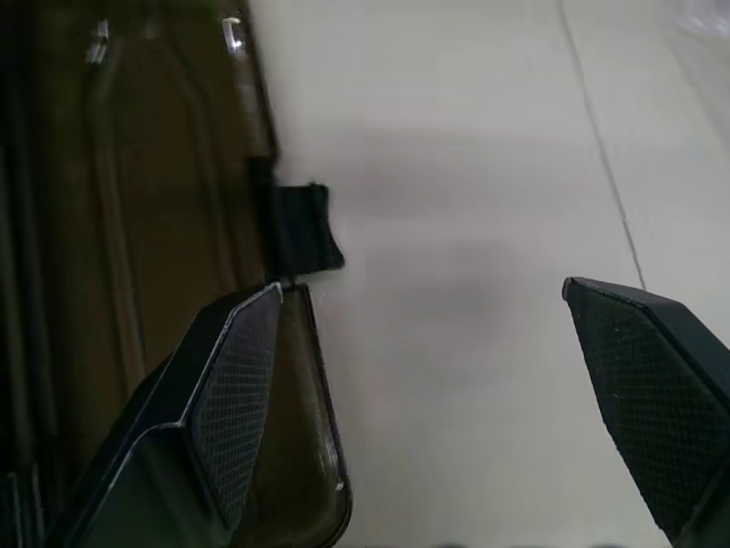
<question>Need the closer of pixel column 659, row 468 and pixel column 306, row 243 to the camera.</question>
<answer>Between pixel column 659, row 468 and pixel column 306, row 243, the one that comes first in depth is pixel column 659, row 468.</answer>
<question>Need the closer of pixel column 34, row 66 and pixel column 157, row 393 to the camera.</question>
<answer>Between pixel column 34, row 66 and pixel column 157, row 393, the one that comes first in depth is pixel column 157, row 393.</answer>
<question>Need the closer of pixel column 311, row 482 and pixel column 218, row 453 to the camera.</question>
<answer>Between pixel column 311, row 482 and pixel column 218, row 453, the one that comes first in depth is pixel column 218, row 453.</answer>
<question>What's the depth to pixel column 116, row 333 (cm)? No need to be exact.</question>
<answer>The distance from the camera to pixel column 116, row 333 is 14 centimeters.</answer>
